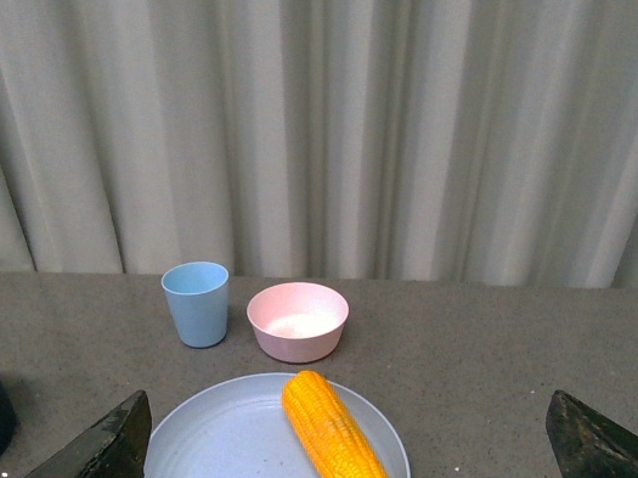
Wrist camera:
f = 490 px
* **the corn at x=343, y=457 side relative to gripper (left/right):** right
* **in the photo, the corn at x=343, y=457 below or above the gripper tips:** below
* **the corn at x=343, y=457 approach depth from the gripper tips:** 18.8 cm
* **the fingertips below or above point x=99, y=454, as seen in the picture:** above
